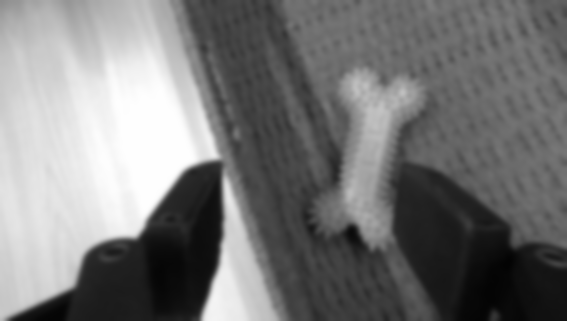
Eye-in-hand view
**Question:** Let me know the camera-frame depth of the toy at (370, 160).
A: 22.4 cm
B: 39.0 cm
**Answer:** A

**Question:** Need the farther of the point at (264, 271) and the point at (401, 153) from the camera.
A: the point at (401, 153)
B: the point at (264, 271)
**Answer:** A

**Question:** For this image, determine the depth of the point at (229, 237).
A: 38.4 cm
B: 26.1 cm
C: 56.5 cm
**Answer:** B

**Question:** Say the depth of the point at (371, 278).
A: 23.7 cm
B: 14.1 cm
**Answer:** A

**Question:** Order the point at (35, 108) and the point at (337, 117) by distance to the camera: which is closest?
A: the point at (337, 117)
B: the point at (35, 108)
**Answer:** A

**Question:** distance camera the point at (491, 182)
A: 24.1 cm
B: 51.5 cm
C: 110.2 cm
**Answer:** A

